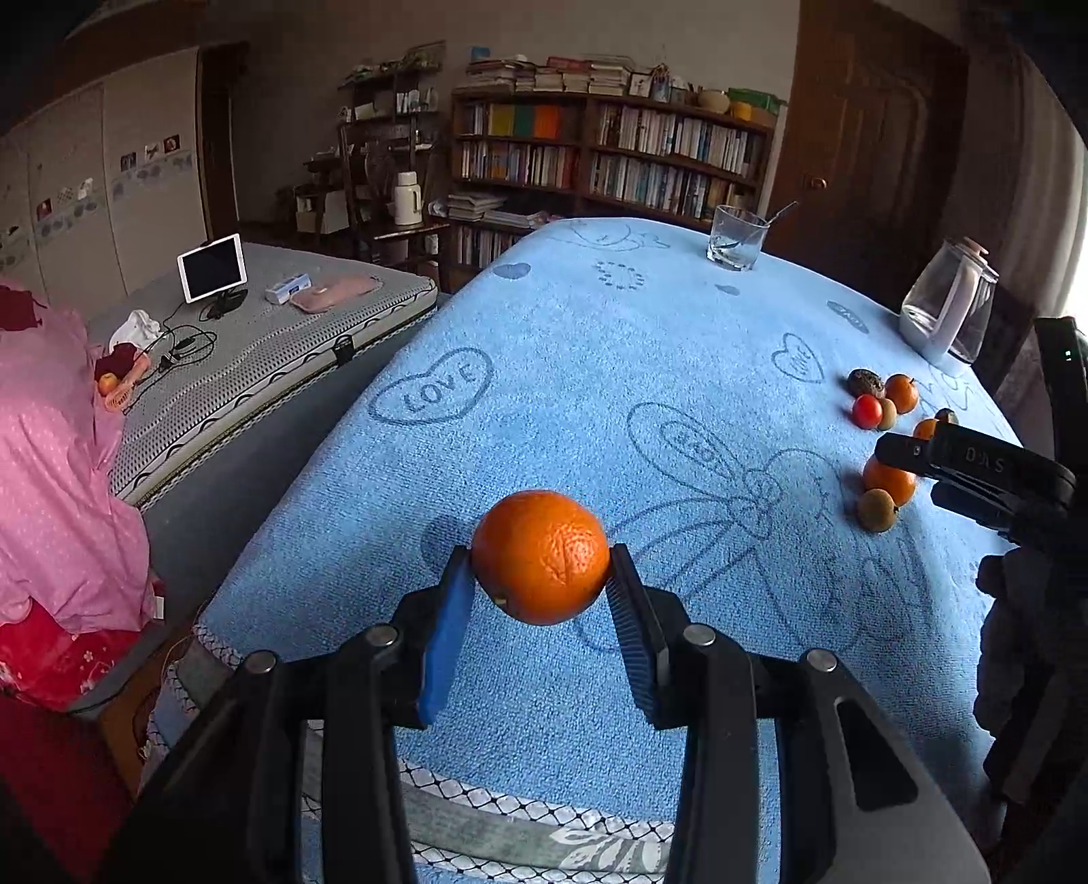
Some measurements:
From the camera's view, which of the two is not the rightmost: the large round orange at pixel column 542, row 559 or the small orange at pixel column 897, row 486?
the large round orange
In image terms, which way, left or right, should the gripper shift to go from the small orange at pixel column 897, row 486 over to the large round orange at pixel column 542, row 559?
left
A rope from the camera is just long enough to reach the large round orange at pixel column 542, row 559. Would it reach the small orange at pixel column 897, row 486 too?
no
